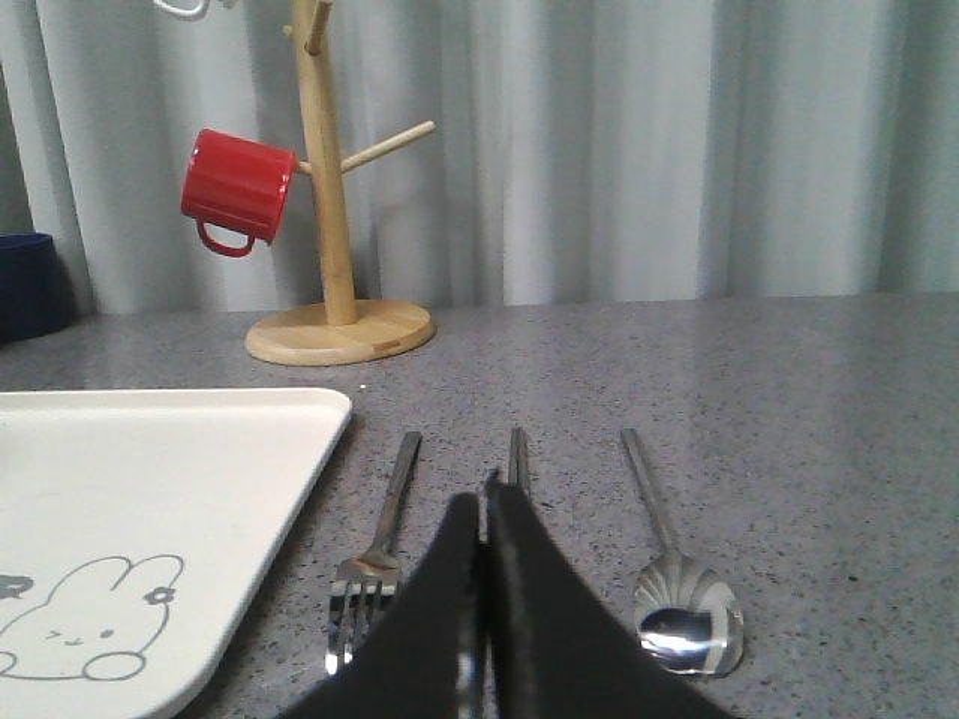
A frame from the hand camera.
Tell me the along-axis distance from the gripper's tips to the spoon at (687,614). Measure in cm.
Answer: 11
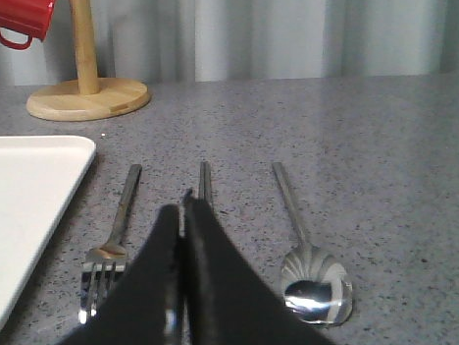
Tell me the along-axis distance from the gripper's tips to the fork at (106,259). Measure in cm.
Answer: 12
